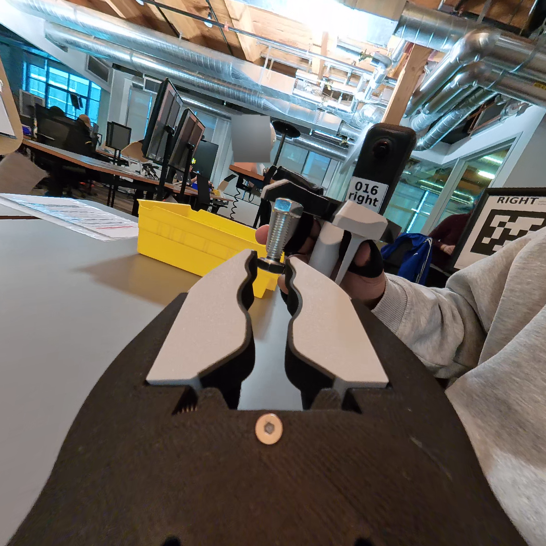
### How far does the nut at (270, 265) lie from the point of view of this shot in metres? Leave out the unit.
0.135

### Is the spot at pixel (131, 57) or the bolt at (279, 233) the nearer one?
bolt at (279, 233)

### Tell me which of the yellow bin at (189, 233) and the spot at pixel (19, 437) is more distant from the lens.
yellow bin at (189, 233)

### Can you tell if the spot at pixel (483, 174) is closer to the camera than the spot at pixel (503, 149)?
No

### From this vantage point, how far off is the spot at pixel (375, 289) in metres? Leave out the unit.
0.252

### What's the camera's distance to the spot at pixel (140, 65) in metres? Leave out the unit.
4.848

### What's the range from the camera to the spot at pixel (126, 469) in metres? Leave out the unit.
0.044

